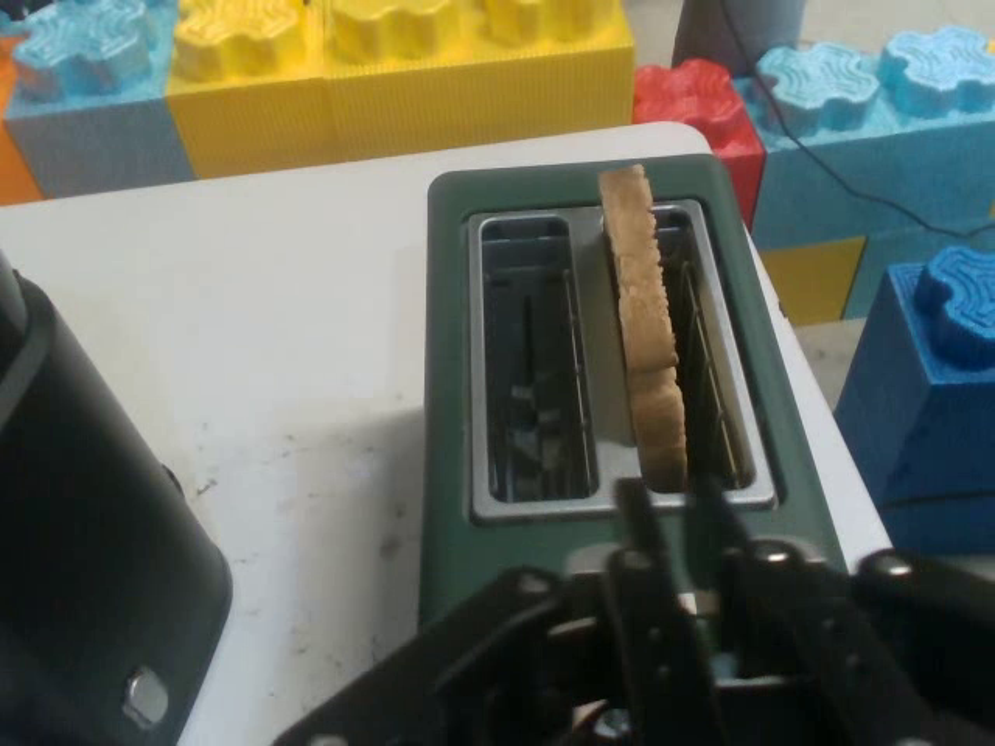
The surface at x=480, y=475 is 15.9 cm above the tabletop.
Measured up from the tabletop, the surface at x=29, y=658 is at 11.5 cm.
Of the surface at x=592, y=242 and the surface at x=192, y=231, the surface at x=192, y=231 is lower.
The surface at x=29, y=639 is 12.1 cm above the tabletop.
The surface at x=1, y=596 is 14.3 cm above the tabletop.
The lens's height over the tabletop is 40.2 cm.
